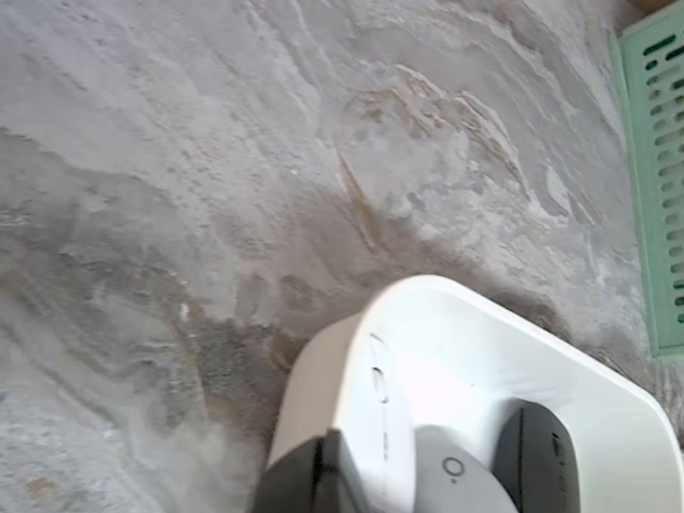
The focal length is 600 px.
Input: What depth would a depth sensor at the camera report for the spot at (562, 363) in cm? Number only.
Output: 29
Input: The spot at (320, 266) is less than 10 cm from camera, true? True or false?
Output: false
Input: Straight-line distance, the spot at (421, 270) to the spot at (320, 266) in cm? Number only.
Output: 7
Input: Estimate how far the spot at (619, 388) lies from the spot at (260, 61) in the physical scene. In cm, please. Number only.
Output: 24
